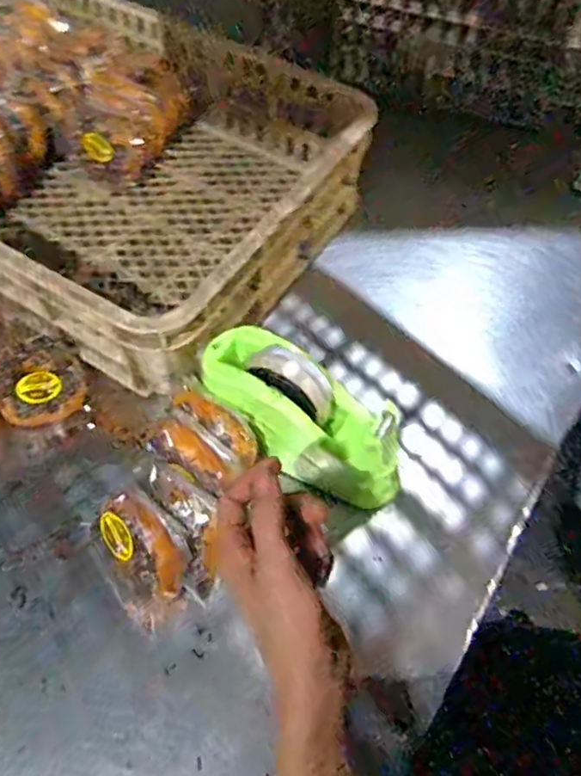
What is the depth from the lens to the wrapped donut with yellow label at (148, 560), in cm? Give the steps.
Edges: (116, 496), (175, 614)
Physical size parallel to the image plane ~ 10.9 cm
Apparent size = sqrt((175 - 116)**2 + (614 - 496)**2) = 132 px
Focal length ~ 620 px
Distance from the camera = focal length * physical size / apparent size = 620 * 10.9 / 132 = 51.2 cm
